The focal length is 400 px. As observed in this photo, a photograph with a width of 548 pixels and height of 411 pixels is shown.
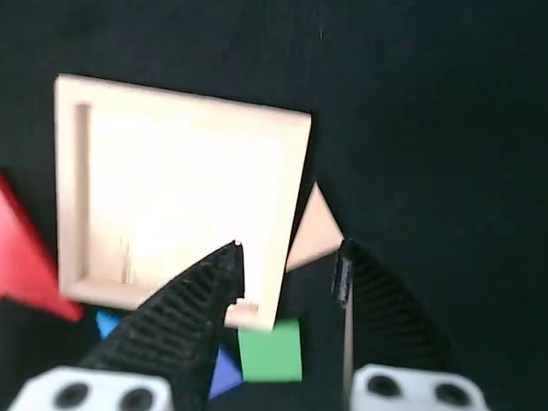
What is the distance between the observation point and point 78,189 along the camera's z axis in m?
0.22

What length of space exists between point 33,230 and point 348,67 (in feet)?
0.64

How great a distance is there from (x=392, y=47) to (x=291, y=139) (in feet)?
0.21

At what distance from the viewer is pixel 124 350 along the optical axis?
87 millimetres

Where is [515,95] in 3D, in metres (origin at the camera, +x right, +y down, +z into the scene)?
(0.116, -0.053, 0.192)

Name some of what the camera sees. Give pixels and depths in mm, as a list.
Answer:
- pale wood-coloured triangle (316, 230): 216 mm

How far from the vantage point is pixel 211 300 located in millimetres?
103

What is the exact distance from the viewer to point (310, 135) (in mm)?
203

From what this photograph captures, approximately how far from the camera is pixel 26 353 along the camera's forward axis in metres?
0.26

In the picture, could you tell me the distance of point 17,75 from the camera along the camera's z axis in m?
0.20

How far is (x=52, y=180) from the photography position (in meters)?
0.22

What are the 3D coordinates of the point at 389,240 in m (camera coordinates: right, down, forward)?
(0.063, 0.019, 0.219)

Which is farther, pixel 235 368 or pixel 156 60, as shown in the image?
pixel 235 368

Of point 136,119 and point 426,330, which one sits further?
point 136,119

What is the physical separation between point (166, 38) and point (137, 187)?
79 mm

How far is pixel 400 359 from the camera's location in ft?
0.28

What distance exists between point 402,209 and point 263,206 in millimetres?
74

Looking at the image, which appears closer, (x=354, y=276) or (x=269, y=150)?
(x=354, y=276)
